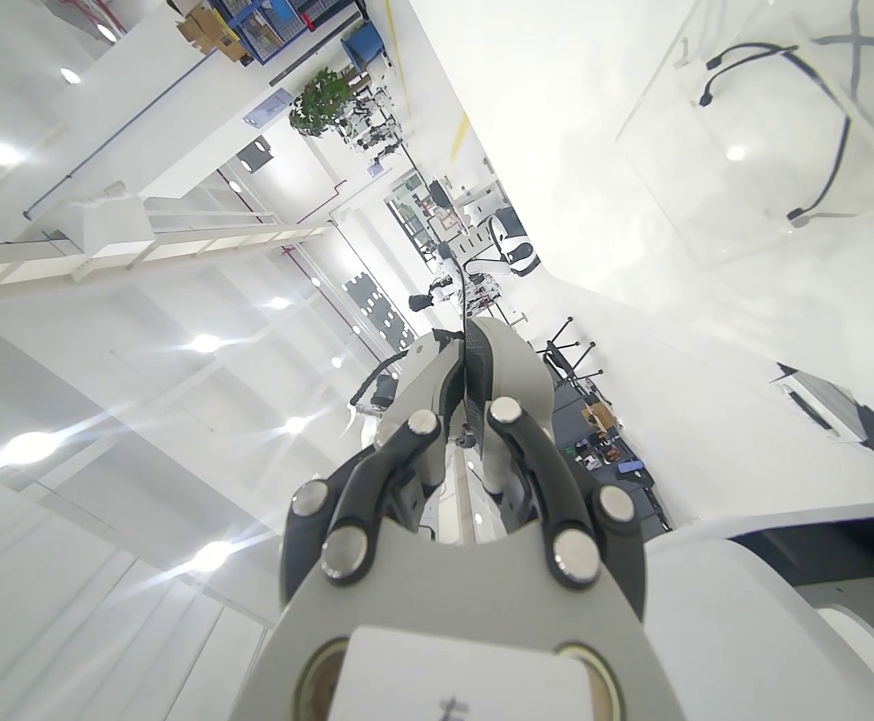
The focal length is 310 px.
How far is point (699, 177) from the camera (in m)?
0.189
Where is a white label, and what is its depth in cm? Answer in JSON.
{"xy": [396, 674], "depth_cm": 4.7}
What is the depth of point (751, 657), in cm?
23.6
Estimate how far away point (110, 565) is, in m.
3.342
